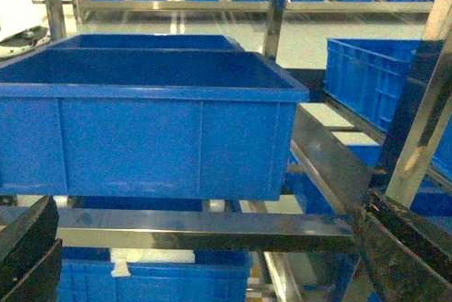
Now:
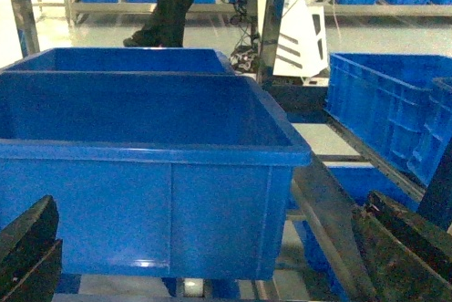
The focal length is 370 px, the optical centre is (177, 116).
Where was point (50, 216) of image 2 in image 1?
on the gripper
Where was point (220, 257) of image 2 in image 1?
[239, 180]
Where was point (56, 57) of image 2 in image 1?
[82, 41]
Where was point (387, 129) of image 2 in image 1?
[376, 98]
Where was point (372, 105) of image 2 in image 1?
[363, 80]
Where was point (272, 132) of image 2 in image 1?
[278, 86]
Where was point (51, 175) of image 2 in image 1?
[109, 112]
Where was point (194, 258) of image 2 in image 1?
[218, 181]
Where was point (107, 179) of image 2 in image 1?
[153, 114]
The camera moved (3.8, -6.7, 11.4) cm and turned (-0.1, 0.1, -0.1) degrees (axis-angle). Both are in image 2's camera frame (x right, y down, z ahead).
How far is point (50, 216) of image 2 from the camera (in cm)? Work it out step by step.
Same point in image 1: it moves with the camera, so can't triangulate
Depth by eye ≈ 9.7 cm
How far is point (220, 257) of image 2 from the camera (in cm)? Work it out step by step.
Same point in image 1: (239, 180)
Lens distortion: small
Corrected for the turn = (239, 180) rotated by (0.1, -0.1, 0.1) degrees = (238, 179)
Parallax in y = 179 - 257 = -78 px
Pixels from centre = 179 - 116 = 63 px
Depth = (focal length × move down - pixels from centre × move ahead) / parallax = (370 × (-6.7) - 63 × 11.4) / (-78) = (-2479 - 718.2) / (-78) = -3197.2 / (-78) = 41.0 cm
